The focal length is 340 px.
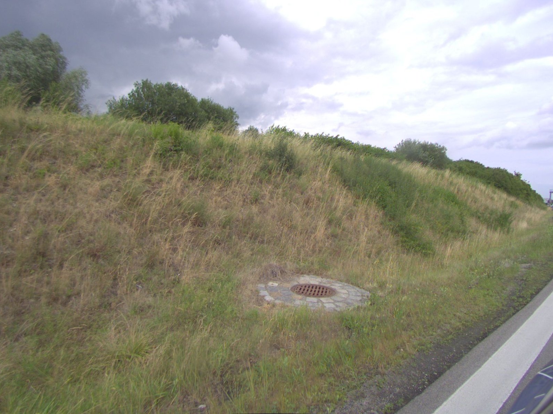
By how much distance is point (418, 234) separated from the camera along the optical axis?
12624 mm

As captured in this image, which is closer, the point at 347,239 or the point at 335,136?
the point at 347,239

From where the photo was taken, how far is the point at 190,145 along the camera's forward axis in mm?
9890

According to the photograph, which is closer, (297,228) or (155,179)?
(155,179)

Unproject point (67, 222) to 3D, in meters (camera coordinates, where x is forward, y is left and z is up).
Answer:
(5.82, 3.55, -0.25)

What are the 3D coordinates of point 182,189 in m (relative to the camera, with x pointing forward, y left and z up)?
(8.30, 2.27, 0.40)

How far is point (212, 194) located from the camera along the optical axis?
8591mm

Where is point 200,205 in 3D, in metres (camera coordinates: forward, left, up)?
(7.46, 1.66, 0.04)

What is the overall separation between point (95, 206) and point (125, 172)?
1.70 metres

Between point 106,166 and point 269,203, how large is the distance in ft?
13.6

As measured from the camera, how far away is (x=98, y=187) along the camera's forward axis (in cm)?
682

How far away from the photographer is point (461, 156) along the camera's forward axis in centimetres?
6733

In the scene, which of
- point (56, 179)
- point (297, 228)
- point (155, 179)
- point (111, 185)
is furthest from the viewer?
point (297, 228)

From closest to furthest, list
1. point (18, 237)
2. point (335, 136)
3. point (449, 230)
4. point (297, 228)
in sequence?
point (18, 237), point (297, 228), point (449, 230), point (335, 136)

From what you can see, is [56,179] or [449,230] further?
[449,230]

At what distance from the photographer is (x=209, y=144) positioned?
10.9 m

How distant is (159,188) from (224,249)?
2.27 meters

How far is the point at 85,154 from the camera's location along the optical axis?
747 centimetres

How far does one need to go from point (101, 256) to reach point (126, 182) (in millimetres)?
2344

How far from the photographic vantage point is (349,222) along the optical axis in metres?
10.8

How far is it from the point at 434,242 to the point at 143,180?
408 inches

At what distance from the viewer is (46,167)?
22.0 ft

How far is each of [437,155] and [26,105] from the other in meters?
54.3
